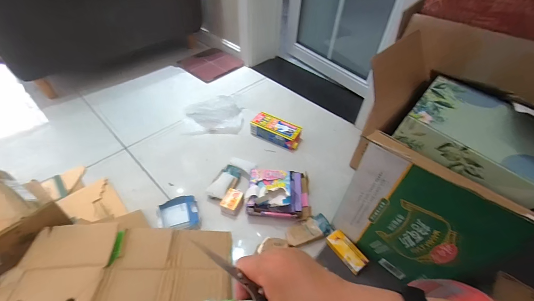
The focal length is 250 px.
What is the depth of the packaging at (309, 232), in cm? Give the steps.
Endpoints: (286, 240), (329, 222)
True size ~ 14.1 cm
Size in the image = sqrt((329 - 286)**2 + (240 - 222)**2) = 47 px
Depth = focal length * true size / size in the image = 250 * 14.1 / 47 = 75.0 cm
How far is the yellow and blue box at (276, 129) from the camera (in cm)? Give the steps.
Endpoints: (251, 120), (300, 140)
True size ~ 21.8 cm
Size in the image = sqrt((300 - 251)**2 + (140 - 120)**2) = 53 px
Depth = focal length * true size / size in the image = 250 * 21.8 / 53 = 102.8 cm
